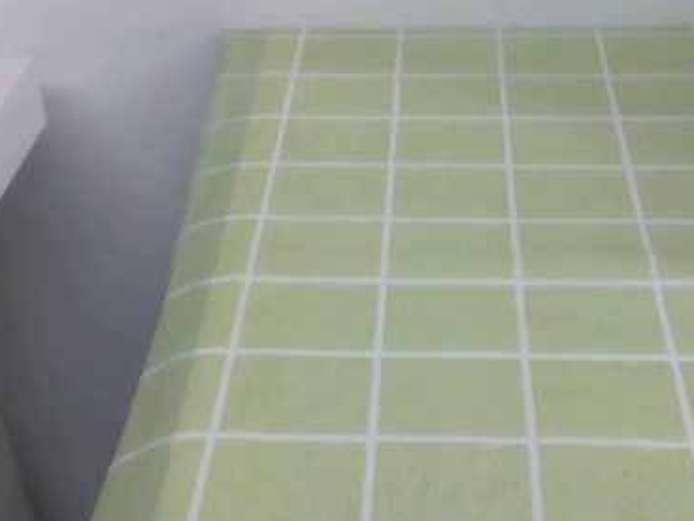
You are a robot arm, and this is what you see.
From where the picture was taken, the table at pixel (562,352) is about 37.1 centimetres away.
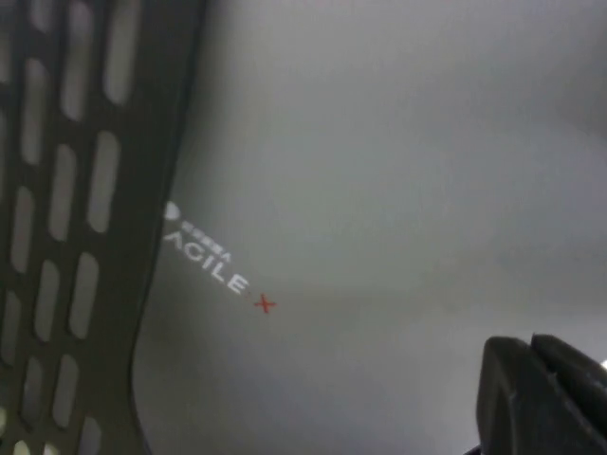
From where the picture was taken, pixel (574,430) is about 8.0 centimetres away.
